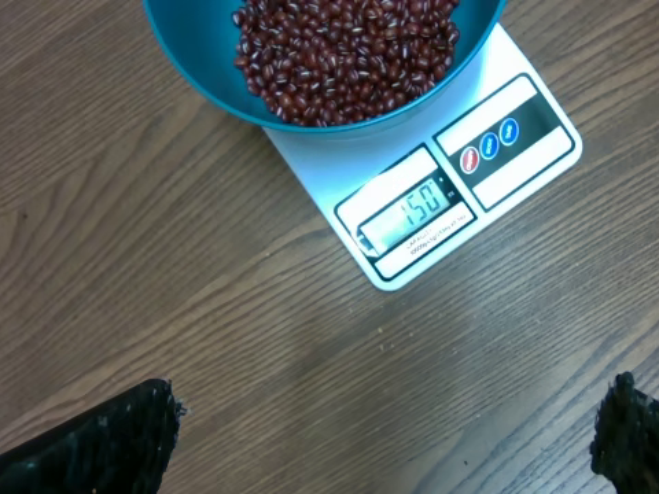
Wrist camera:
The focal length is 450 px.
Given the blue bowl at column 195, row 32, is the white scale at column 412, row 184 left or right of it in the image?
right
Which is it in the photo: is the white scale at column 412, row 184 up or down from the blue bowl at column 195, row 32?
down
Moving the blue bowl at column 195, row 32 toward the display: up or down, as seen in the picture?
down
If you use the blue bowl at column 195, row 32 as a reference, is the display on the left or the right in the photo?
right
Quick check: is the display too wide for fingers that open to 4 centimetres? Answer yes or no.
No.
